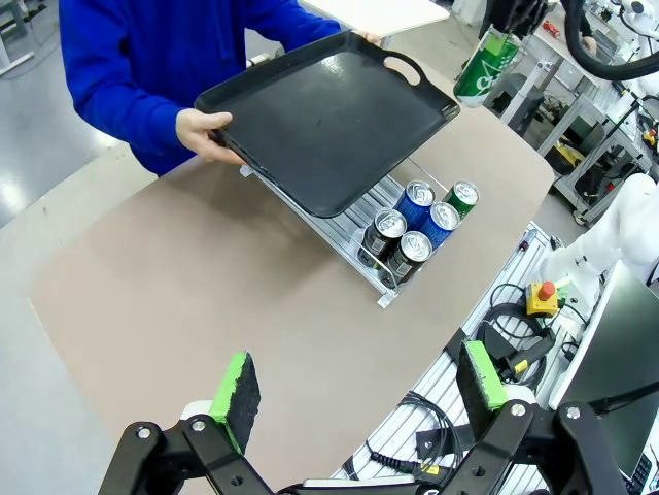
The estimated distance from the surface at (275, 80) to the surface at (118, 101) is 27.5 cm.
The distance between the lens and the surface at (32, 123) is 170.1 cm.
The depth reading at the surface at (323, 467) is 49.8 cm.
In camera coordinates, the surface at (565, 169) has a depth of 215.6 cm.
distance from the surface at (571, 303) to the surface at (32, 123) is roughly 281.4 cm
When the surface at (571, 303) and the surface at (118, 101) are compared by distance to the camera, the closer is the surface at (118, 101).
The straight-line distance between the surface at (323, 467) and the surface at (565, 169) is 248.7 cm.
